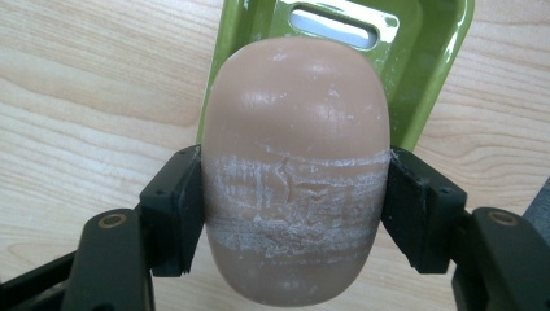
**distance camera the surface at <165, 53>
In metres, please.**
Approx. 0.140 m

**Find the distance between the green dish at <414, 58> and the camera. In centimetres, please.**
Approx. 12.6 cm

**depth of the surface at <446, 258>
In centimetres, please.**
Approx. 7.3 cm

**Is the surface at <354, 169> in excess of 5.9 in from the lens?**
No

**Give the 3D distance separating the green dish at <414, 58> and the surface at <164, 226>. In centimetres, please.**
Approx. 12.3 cm

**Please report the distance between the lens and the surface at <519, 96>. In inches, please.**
Approx. 5.9 in

